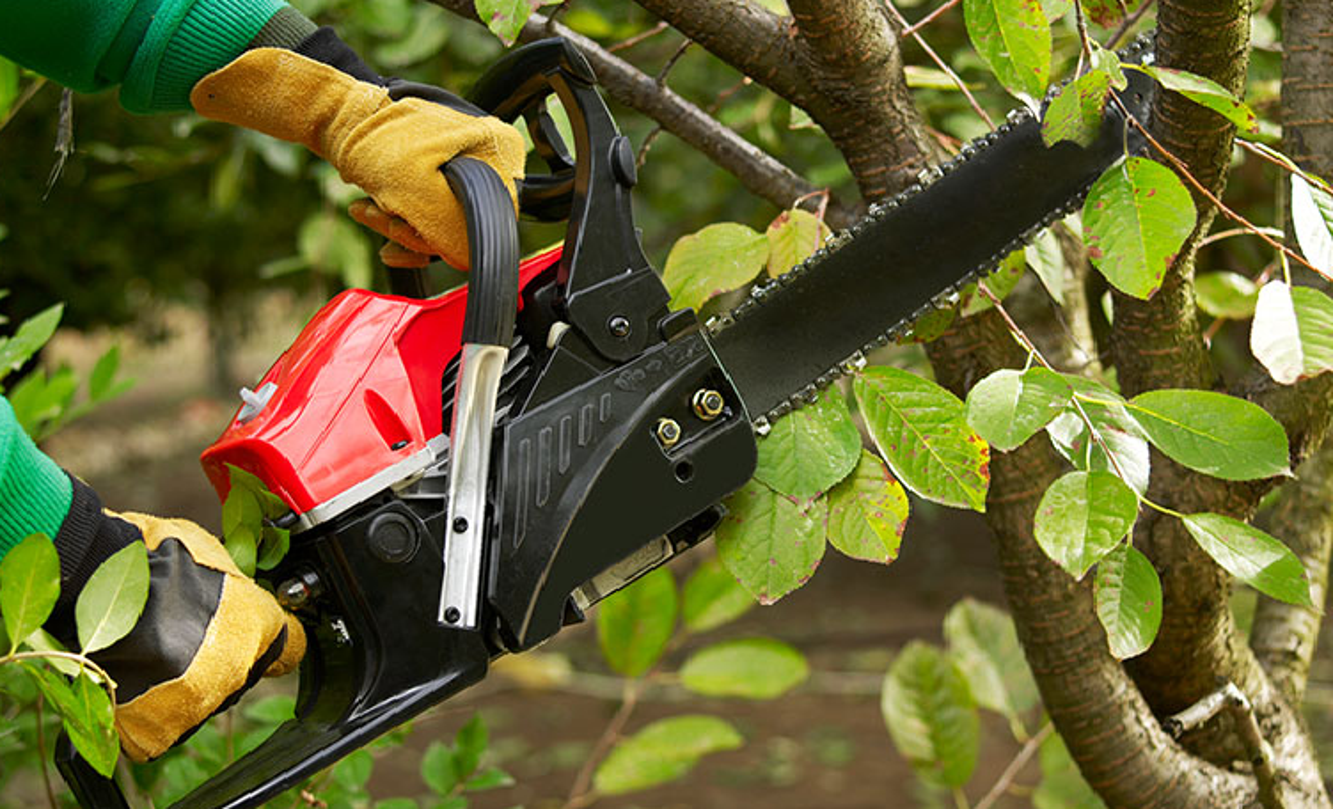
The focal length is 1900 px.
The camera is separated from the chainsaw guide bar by 1.35 m.
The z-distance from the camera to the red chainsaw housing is 1.21 m.
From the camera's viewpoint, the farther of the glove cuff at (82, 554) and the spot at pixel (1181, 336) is the spot at pixel (1181, 336).
